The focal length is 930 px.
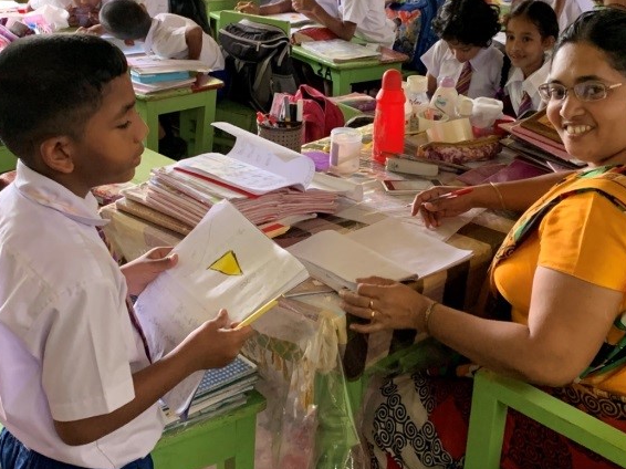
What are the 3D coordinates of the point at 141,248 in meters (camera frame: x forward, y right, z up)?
(1.93, -0.36, -0.03)

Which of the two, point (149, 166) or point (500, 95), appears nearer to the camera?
point (149, 166)

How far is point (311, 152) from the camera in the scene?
2303 mm

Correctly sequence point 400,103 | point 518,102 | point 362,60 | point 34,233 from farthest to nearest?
point 362,60
point 518,102
point 400,103
point 34,233

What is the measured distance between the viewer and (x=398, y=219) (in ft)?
6.62

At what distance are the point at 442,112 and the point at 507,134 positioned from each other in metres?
0.18

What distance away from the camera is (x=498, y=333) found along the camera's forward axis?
1.56 m

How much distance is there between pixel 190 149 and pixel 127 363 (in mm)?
2839

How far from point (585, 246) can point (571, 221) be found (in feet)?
0.20

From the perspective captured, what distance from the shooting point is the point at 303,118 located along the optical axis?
244 centimetres

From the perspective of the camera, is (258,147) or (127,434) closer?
(127,434)

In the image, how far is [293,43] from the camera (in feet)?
13.8

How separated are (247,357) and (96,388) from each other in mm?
642

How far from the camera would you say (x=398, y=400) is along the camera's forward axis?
1814 millimetres

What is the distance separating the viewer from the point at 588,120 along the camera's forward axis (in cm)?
162

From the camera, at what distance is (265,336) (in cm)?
170

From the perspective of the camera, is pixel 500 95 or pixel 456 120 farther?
pixel 500 95

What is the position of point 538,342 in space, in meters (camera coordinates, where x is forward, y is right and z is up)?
(1.48, 0.36, -0.17)

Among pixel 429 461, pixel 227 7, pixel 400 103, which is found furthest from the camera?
pixel 227 7

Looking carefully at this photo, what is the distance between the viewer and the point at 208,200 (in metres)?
1.85

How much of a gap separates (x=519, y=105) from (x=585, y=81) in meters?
1.73

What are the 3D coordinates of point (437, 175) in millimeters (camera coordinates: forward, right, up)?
(2255, 301, 143)

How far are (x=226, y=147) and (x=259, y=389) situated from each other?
2519 mm
